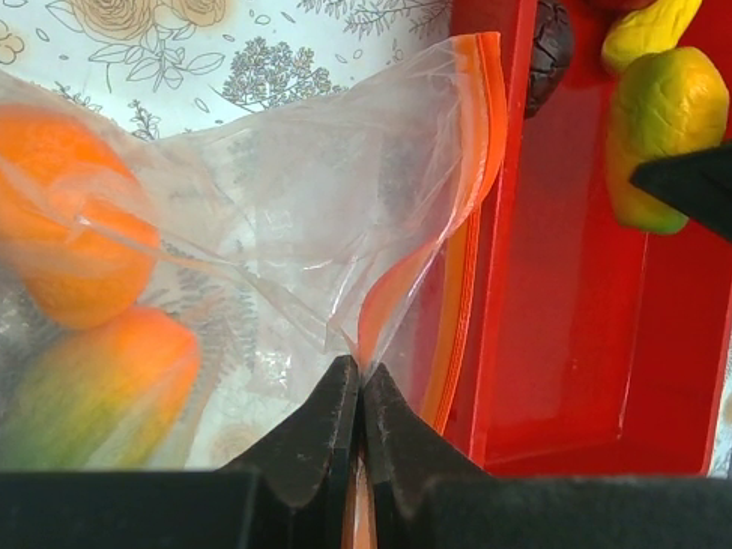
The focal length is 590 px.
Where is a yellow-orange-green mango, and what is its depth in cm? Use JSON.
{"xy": [669, 101], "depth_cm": 32.1}
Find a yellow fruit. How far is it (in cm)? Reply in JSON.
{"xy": [650, 30], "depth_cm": 41.8}
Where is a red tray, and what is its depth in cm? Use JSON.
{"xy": [592, 372], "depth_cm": 50.2}
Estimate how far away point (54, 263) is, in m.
0.21
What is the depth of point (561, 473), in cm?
44.6
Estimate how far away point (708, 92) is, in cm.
31.8
